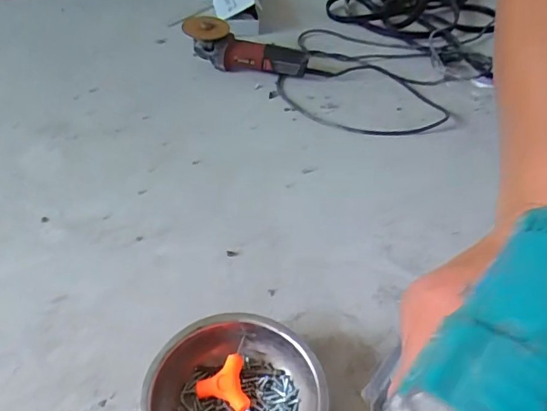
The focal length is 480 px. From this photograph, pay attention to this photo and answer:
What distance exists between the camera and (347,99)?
1025 millimetres

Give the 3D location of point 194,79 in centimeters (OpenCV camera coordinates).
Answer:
(-17.6, -27.8, 106.1)

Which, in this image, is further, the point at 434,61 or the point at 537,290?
the point at 434,61

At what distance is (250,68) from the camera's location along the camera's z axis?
3.578 feet

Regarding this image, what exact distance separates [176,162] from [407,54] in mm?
655

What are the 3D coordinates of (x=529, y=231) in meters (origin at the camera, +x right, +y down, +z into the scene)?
(0.081, 0.008, 0.157)

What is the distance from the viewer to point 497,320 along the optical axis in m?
0.144

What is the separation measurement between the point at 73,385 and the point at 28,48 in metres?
0.868

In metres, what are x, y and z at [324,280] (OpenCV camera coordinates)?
(0.069, 0.104, 0.668)

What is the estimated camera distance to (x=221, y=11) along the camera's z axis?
136.0 cm

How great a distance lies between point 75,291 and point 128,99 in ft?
1.639

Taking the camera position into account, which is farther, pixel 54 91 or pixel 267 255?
pixel 54 91

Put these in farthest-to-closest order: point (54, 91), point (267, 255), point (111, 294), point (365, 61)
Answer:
point (365, 61), point (54, 91), point (267, 255), point (111, 294)

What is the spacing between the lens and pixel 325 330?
0.604m

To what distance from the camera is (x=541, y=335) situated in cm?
13.6

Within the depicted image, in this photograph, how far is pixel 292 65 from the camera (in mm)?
1076

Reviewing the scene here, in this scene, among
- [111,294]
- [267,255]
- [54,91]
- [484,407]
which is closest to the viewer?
[484,407]

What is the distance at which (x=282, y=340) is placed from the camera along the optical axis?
53.8cm

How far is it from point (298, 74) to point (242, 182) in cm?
38.0

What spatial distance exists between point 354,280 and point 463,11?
995 millimetres

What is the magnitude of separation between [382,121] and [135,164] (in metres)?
0.486

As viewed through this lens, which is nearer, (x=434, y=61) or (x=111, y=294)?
(x=111, y=294)

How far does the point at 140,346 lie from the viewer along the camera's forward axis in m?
0.572
